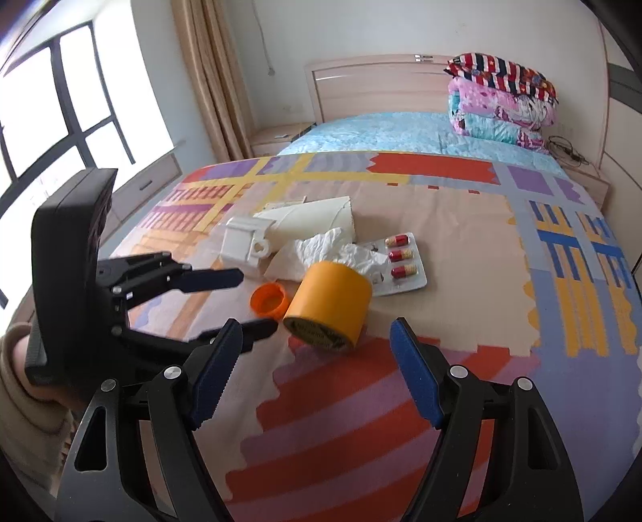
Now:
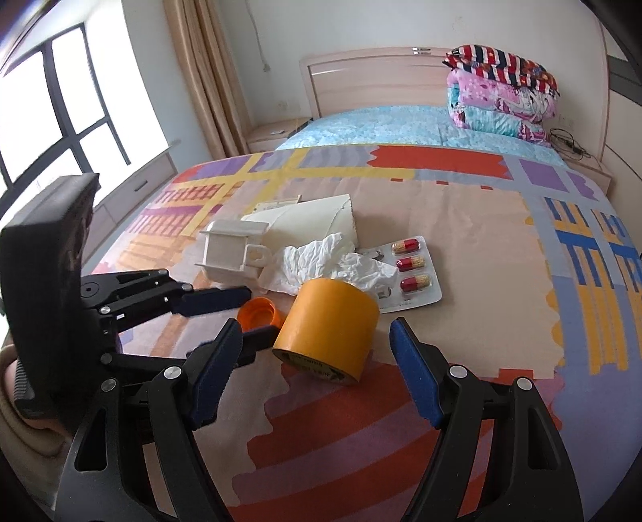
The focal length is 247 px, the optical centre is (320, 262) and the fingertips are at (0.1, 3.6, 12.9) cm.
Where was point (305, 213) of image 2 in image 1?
[310, 212]
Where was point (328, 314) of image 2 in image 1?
[330, 289]
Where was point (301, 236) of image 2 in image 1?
[306, 231]
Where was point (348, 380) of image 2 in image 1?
[346, 347]
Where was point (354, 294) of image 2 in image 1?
[352, 276]
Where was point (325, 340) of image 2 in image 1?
[327, 309]
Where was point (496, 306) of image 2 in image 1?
[475, 293]
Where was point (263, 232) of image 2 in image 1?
[272, 228]
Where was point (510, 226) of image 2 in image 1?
[493, 225]
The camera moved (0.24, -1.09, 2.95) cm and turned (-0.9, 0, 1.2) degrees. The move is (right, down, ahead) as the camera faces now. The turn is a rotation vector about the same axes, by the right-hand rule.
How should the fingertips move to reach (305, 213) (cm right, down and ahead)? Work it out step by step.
In image 1: (310, 212)
Lens distortion: small
Without the rotation = (310, 212) rotated by (0.9, 0, -1.2) degrees = (309, 208)
Disparity in y = 208 − 213 = -5 px, too small to triangulate
Depth ≈ 19.2 cm
Right of the camera = (x − centre x) × depth / focal length = (305 − 320) × 19.2 / 247 = -1.2 cm
Down from the camera = (y − centre y) × depth / focal length = (213 − 262) × 19.2 / 247 = -3.8 cm
Offset = (right, down, depth) − fingertips = (-1.2, -3.8, 19.2) − (0.1, 3.6, 12.9) = (-1.3, -7.4, 6.3) cm
Between the fingers? no
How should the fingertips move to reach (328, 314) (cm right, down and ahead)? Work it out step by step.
In image 1: (330, 289)
Lens distortion: small
Without the rotation = (330, 289) rotated by (0.9, 0, -1.2) degrees = (331, 285)
Disparity in y = 285 − 314 = -29 px
Pixels from centre = 285 − 262 = 23 px
Depth = (focal length × move down − pixels from centre × move ahead) / disparity = (247 × (-1.09) − 23 × 2.95) / (-29) = (-269.23 − 67.85) / (-29) = -337.08 / (-29) = 11.6 cm
Right of the camera = (x − centre x) × depth / focal length = (328 − 320) × 11.6 / 247 = 0.4 cm
Down from the camera = (y − centre y) × depth / focal length = (314 − 262) × 11.6 / 247 = 2.4 cm
Offset = (right, down, depth) − fingertips = (0.4, 2.4, 11.6) − (0.1, 3.6, 12.9) = (0.3, -1.2, -1.3) cm
Between the fingers? maybe
